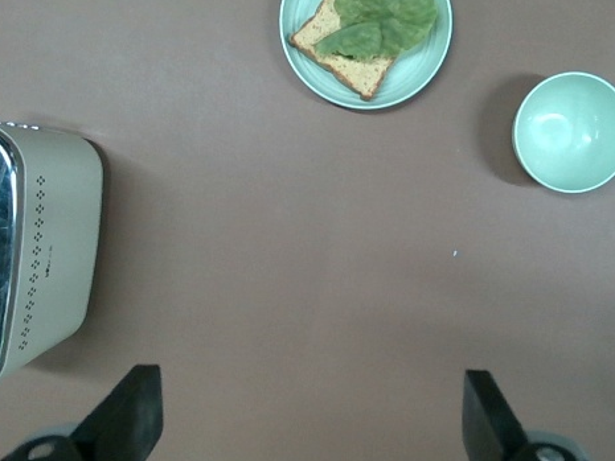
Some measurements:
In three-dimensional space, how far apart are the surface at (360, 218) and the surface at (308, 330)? roughly 153 millimetres
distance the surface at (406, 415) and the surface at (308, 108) roughly 401 millimetres
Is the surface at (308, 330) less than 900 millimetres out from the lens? yes
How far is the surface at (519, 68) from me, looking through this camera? roughly 593 millimetres
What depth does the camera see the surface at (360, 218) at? roughly 624 millimetres
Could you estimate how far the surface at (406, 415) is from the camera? roughly 648 millimetres
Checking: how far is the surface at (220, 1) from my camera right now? roughly 604 millimetres
